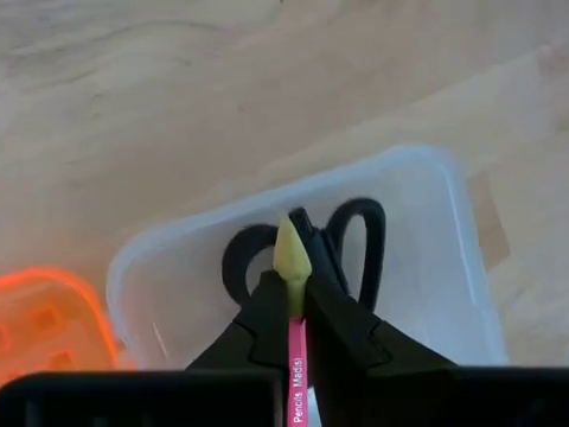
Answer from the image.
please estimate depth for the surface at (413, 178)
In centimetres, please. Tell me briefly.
The surface at (413, 178) is at a depth of 17.9 cm.
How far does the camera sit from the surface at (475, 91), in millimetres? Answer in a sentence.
From the viewpoint of this photo, the surface at (475, 91) is 198 mm away.
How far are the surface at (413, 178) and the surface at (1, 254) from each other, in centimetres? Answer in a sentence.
The vector from the surface at (413, 178) to the surface at (1, 254) has a length of 16.9 cm.
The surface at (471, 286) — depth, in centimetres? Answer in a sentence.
The estimated depth of the surface at (471, 286) from the camera is 20.0 cm.
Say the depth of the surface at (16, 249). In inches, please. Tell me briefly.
The surface at (16, 249) is at a depth of 5.0 in.
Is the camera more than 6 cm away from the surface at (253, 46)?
Yes
